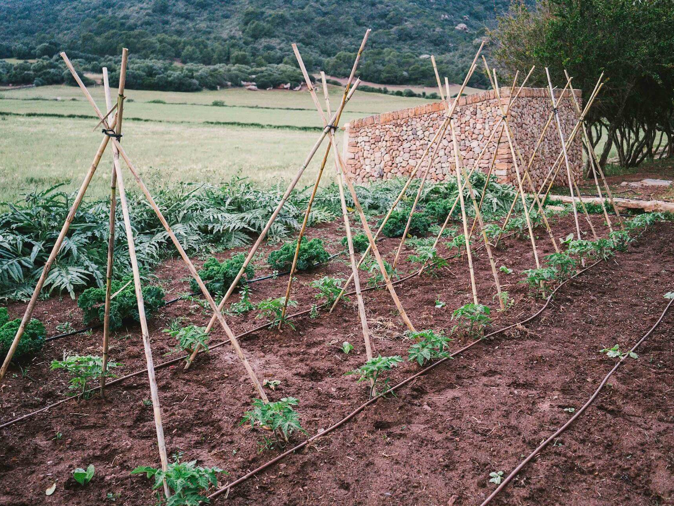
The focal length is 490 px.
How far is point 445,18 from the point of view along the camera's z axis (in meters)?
46.0

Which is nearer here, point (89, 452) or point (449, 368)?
point (89, 452)

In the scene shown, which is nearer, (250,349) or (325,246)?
(250,349)

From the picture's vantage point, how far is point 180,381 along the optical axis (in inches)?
133

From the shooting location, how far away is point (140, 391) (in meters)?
3.29

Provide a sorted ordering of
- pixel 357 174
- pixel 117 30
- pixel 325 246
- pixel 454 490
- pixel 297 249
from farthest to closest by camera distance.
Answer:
pixel 117 30, pixel 357 174, pixel 325 246, pixel 297 249, pixel 454 490

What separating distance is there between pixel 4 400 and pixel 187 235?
11.7 ft

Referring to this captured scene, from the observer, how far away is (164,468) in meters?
2.16

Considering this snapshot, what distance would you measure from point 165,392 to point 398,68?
3932cm

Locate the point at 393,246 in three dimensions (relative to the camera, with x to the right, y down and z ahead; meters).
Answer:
(0.79, -0.10, 6.87)

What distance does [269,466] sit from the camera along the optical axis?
2524 millimetres

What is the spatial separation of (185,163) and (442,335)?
1139 centimetres

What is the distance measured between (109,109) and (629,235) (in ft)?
21.8

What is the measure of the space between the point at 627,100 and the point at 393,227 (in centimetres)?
1050

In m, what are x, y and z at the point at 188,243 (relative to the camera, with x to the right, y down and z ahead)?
(-1.92, -0.12, 6.40)

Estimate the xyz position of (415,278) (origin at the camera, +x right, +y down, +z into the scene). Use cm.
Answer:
(86, 28, 539)

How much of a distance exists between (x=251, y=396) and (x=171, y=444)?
0.58 metres

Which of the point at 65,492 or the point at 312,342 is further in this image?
the point at 312,342

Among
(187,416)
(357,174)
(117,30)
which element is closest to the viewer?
(187,416)

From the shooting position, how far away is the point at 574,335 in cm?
396

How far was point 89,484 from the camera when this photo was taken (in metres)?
2.43

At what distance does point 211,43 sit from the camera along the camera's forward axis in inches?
1574

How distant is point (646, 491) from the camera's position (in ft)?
7.70
